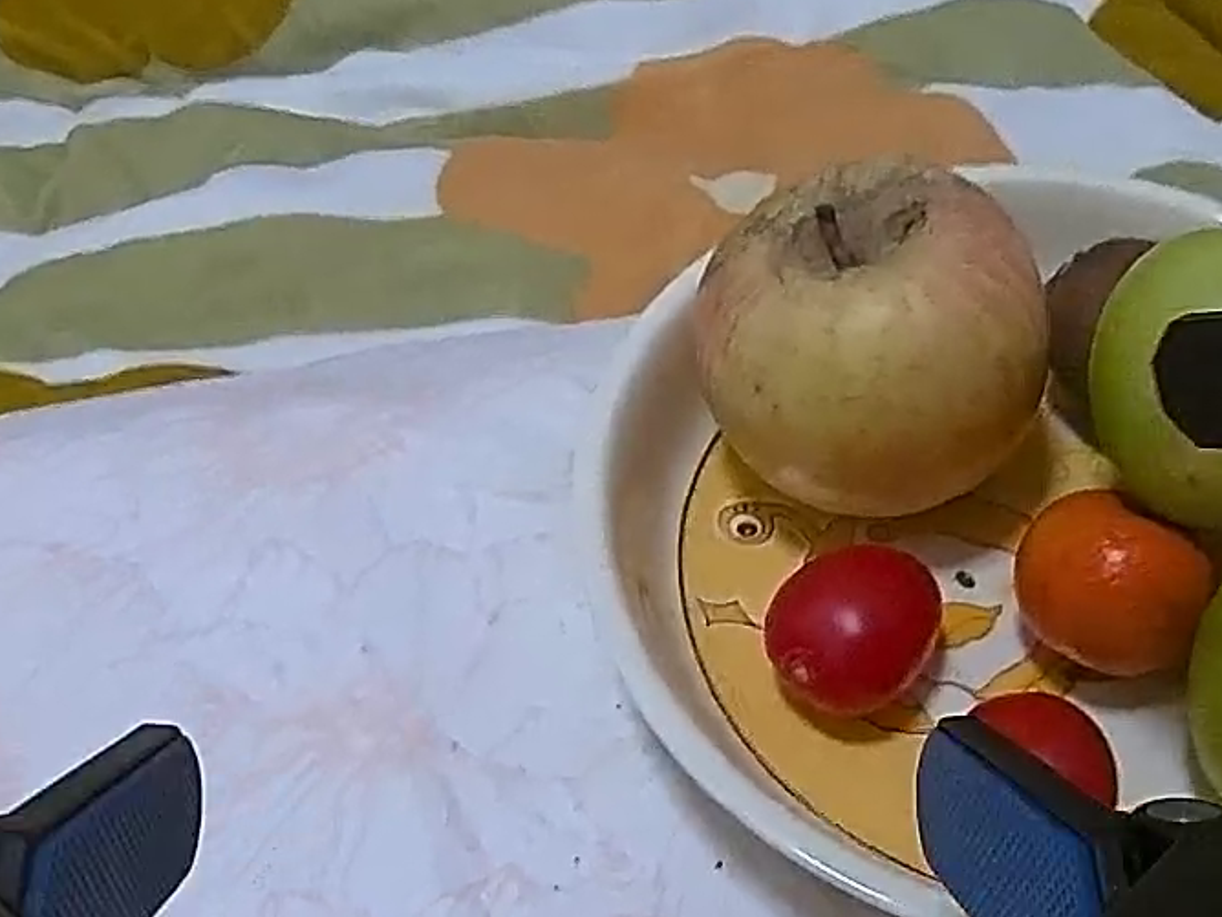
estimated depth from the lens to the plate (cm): 29
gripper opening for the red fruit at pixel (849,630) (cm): 3
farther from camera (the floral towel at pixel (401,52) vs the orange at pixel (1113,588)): floral towel
